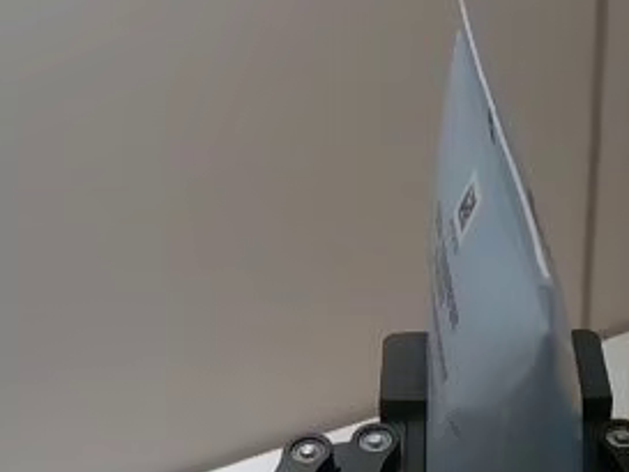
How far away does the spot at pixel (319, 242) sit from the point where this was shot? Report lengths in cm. 60.6
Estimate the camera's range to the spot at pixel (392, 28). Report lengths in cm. 56.1
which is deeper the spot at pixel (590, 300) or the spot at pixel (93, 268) spot at pixel (590, 300)
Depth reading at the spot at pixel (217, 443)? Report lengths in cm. 64.0
